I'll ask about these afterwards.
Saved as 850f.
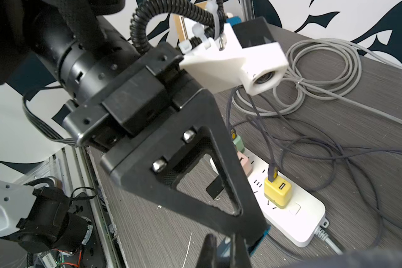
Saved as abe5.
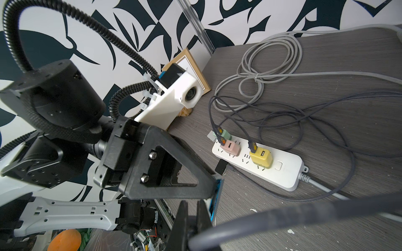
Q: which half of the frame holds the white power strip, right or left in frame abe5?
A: Right
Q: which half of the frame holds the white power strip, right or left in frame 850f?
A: Right
